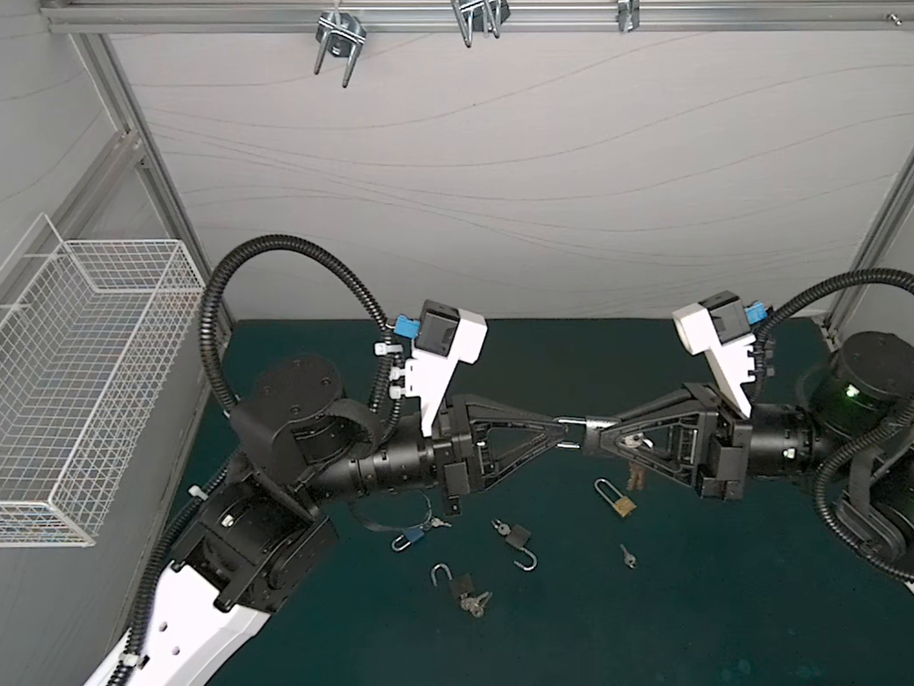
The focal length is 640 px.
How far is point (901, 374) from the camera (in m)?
0.43
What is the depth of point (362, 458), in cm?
47.3
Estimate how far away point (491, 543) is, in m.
0.95
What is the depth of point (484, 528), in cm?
95.6
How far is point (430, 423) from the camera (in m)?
0.47
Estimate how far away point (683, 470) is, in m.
0.49
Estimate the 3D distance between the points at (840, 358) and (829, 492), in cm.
9.9
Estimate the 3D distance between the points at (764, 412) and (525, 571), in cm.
52.3
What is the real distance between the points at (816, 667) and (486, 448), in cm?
63.6
